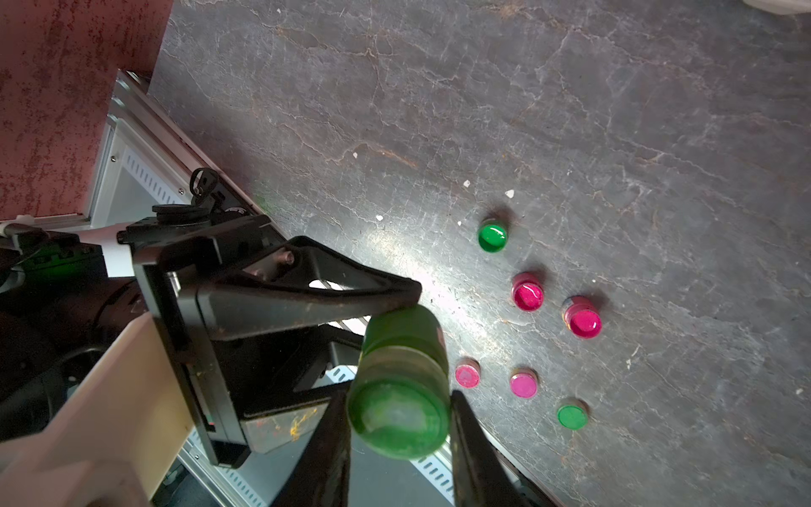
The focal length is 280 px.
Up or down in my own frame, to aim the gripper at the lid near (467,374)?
down
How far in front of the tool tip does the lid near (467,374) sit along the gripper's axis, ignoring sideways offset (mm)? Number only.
199
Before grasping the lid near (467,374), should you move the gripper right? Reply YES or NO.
YES
